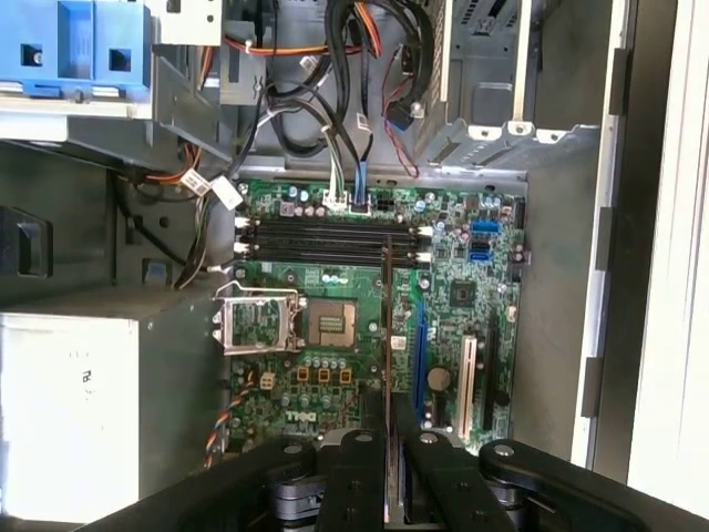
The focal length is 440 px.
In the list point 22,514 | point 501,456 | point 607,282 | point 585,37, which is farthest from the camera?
point 585,37

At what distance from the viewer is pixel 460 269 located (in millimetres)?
369

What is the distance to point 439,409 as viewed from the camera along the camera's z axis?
37.9 centimetres

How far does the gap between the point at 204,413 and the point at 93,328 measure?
137 millimetres

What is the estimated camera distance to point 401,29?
1.189ft

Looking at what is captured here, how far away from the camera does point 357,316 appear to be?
374 millimetres

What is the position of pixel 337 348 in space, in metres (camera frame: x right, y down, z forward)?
(-0.015, 0.066, 0.374)

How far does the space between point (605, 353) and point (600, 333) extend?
1.0cm

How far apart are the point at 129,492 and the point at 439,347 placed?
0.809ft

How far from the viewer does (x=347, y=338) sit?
37.5cm

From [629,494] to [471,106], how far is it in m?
0.342

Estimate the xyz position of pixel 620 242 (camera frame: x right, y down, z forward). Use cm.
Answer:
(13.0, -1.4, 21.3)

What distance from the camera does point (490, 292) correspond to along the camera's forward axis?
37.1 centimetres

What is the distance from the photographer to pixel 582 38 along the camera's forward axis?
0.280m

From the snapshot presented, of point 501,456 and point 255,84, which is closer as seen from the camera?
point 501,456

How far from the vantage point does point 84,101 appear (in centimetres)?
22.0

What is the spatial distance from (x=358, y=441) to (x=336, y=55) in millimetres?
270

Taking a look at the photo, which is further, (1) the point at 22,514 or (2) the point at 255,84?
(2) the point at 255,84

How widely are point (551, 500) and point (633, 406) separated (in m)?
0.157

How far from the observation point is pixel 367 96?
0.363 m

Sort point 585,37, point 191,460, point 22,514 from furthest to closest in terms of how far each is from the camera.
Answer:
point 191,460 → point 585,37 → point 22,514

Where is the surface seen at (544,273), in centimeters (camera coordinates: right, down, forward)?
(14.2, 0.2, 32.7)

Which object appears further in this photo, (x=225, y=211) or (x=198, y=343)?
(x=225, y=211)
